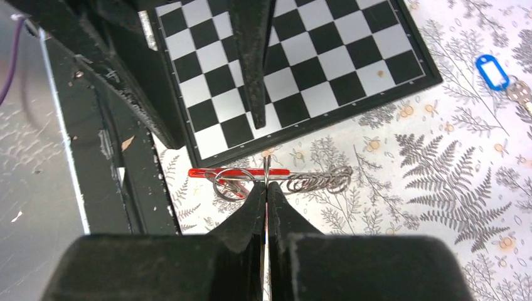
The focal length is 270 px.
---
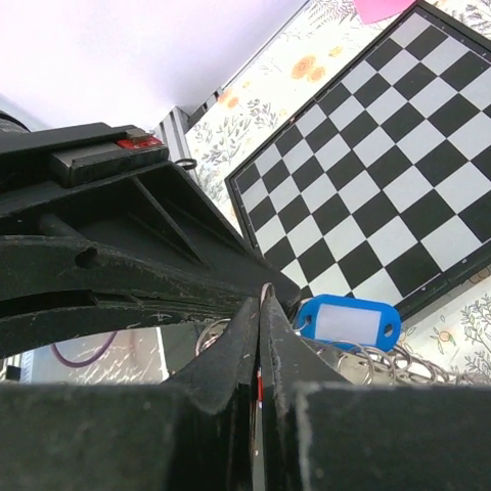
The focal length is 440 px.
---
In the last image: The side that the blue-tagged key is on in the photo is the right.
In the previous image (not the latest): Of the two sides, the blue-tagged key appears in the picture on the right.
